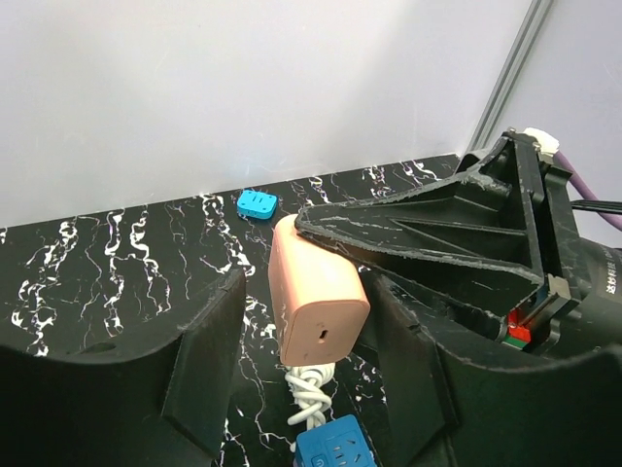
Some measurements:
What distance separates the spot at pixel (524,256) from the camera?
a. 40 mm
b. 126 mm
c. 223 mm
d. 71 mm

b

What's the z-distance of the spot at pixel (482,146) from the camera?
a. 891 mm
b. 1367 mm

a

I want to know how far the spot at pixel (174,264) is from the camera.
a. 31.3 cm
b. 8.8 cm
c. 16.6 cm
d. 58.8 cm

d

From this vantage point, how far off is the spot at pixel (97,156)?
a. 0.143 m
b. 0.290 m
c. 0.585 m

c

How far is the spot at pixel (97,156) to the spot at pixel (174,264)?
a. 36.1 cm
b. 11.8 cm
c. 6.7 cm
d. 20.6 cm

d

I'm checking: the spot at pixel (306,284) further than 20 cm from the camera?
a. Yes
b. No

b

